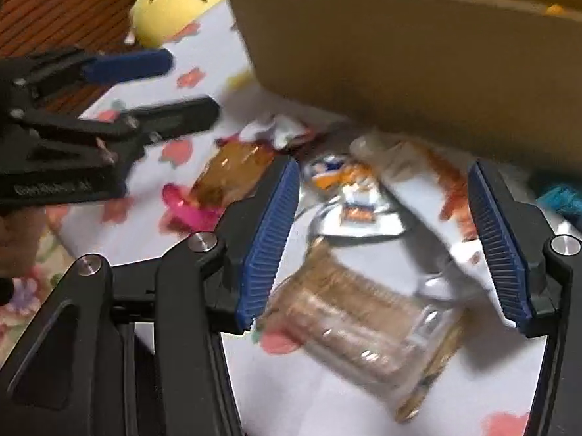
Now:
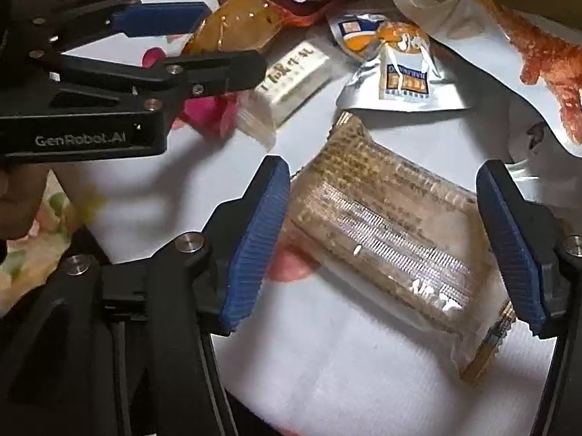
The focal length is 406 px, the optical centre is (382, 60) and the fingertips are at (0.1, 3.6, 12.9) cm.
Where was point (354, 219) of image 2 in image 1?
[325, 313]
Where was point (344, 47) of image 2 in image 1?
[314, 185]
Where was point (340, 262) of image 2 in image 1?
[316, 341]
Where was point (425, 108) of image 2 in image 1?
[372, 233]
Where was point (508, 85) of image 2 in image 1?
[428, 222]
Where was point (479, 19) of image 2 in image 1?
[416, 163]
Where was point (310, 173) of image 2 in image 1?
[293, 283]
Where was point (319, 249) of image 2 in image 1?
[302, 333]
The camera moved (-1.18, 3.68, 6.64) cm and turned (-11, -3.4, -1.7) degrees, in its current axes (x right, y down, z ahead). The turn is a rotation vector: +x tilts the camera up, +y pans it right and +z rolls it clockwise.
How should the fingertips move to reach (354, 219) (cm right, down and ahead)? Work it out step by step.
In image 1: (325, 313)
Lens distortion: too large to triangulate
Depth by eye ≈ 12.6 cm
Right of the camera ≈ -0.9 cm
Down from the camera ≈ 5.2 cm
From the fingertips = (right, down, depth) - fingertips = (-0.9, 5.2, 12.6) - (0.1, 3.6, 12.9) = (-1.0, 1.6, -0.3) cm
Is that point where the fingertips would close? maybe
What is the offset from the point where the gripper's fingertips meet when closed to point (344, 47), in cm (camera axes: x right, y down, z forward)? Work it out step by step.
In image 1: (314, 185)
Lens distortion: too large to triangulate
Depth by eye ≈ 19.6 cm
Right of the camera = (x - centre x) * depth / focal length = (344 - 382) * 19.6 / 406 = -1.8 cm
Down from the camera = (y - centre y) * depth / focal length = (47 - 60) * 19.6 / 406 = -0.6 cm
From the fingertips = (right, down, depth) - fingertips = (-1.8, -0.6, 19.6) - (0.1, 3.6, 12.9) = (-1.9, -4.2, 6.7) cm
Is that point where the fingertips would close? no
